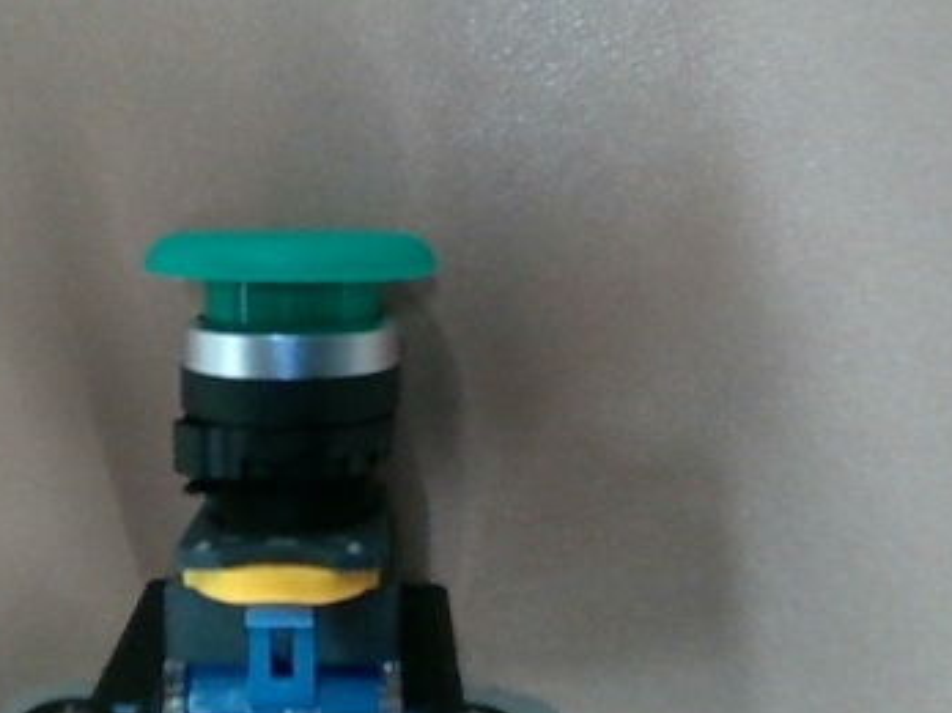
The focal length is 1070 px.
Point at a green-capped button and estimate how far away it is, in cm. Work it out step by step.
Position in the image: (314, 281)
Opposite edges: (290, 231), (290, 330)
Span in the image = 330 − 231 = 99 px
Physical span ≈ 1.2 cm
Distance from the camera = focal length × physical span ÷ span in the image = 1070 × 1.2 ÷ 99 = 13.0 cm
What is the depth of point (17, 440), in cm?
16.8
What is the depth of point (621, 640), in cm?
16.0
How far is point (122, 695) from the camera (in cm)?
12.6
